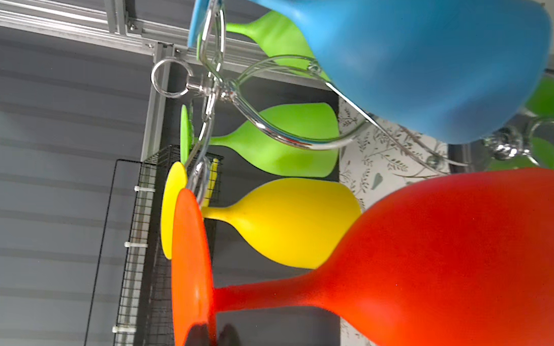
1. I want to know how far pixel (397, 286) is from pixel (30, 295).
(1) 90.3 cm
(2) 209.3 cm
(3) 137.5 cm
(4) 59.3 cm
4
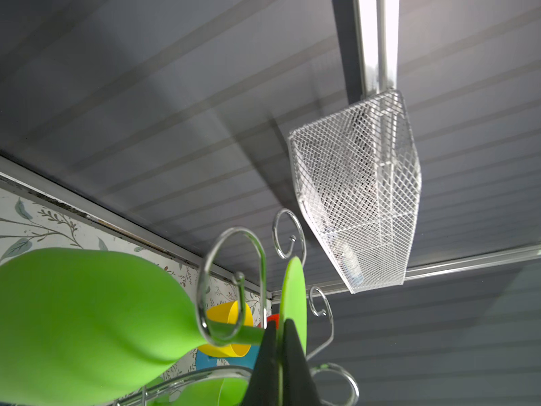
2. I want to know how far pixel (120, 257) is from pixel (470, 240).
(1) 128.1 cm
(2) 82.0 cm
2
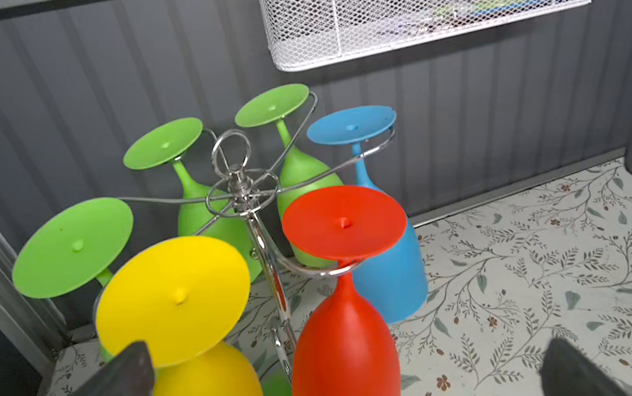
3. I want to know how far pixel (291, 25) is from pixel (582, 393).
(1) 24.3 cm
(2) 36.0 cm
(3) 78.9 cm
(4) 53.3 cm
2
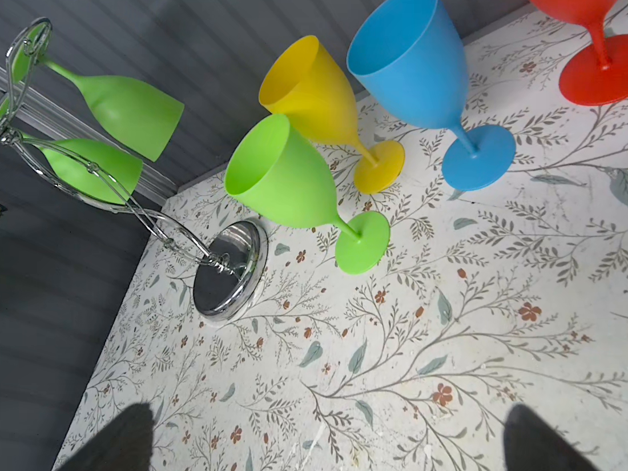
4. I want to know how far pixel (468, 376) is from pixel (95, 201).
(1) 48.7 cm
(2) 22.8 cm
1
